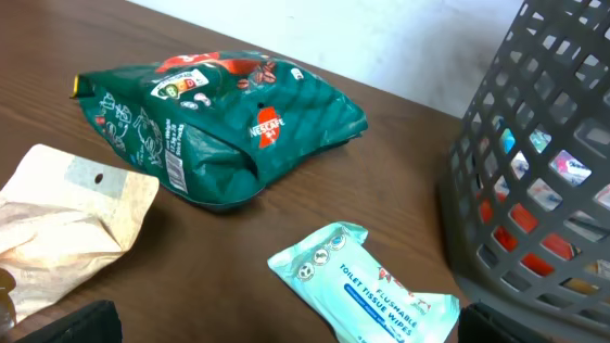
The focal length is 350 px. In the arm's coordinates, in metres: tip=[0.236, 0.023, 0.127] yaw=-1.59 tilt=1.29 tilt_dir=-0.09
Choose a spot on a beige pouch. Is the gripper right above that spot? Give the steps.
Beige pouch: pixel (33, 239)
Spot straight below the gripper: below the picture
Gap right in the picture ~ -0.120 m
Gap up in the picture ~ 0.077 m
Picture right, in the arm's axes = (cos(yaw), sin(yaw)) = (cos(-1.59), sin(-1.59)) = (-0.019, -1.000)
Picture up, in the arm's axes = (-sin(yaw), cos(yaw)) = (1.000, -0.019)
Move = gap right * picture right + gap up * picture up = -0.120 * (-0.019, -1.000) + 0.077 * (1.000, -0.019) = (0.079, 0.119) m
New position = tip + move = (0.236, 0.023) + (0.079, 0.119) = (0.315, 0.142) m
Length of the move = sqrt(0.079**2 + 0.119**2) = 0.143 m
Lined up (within 0.02 m)? 0.143 >= 0.02, so no
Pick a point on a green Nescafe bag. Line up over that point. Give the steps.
Green Nescafe bag: pixel (214, 118)
Spot straight below the gripper: below the picture
Gap right in the picture ~ -0.043 m
Gap up in the picture ~ 0.196 m
Picture right, in the arm's axes = (cos(yaw), sin(yaw)) = (cos(-1.59), sin(-1.59)) = (-0.019, -1.000)
Picture up, in the arm's axes = (-sin(yaw), cos(yaw)) = (1.000, -0.019)
Move = gap right * picture right + gap up * picture up = -0.043 * (-0.019, -1.000) + 0.196 * (1.000, -0.019) = (0.197, 0.039) m
New position = tip + move = (0.236, 0.023) + (0.197, 0.039) = (0.433, 0.062) m
Length of the move = sqrt(0.197**2 + 0.039**2) = 0.201 m
Lined up before the move (within 0.02 m)? 0.201 >= 0.02, so no
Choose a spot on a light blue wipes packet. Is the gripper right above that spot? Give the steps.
Light blue wipes packet: pixel (392, 324)
Spot straight below the gripper: below the picture
Gap right in the picture ~ 0.094 m
Gap up in the picture ~ 0.062 m
Picture right, in the arm's axes = (cos(yaw), sin(yaw)) = (cos(-1.59), sin(-1.59)) = (-0.019, -1.000)
Picture up, in the arm's axes = (-sin(yaw), cos(yaw)) = (1.000, -0.019)
Move = gap right * picture right + gap up * picture up = 0.094 * (-0.019, -1.000) + 0.062 * (1.000, -0.019) = (0.060, -0.095) m
New position = tip + move = (0.236, 0.023) + (0.060, -0.095) = (0.296, -0.072) m
Length of the move = sqrt(0.060**2 + (-0.095)**2) = 0.112 m
Lined up (within 0.02 m)? 0.112 >= 0.02, so no
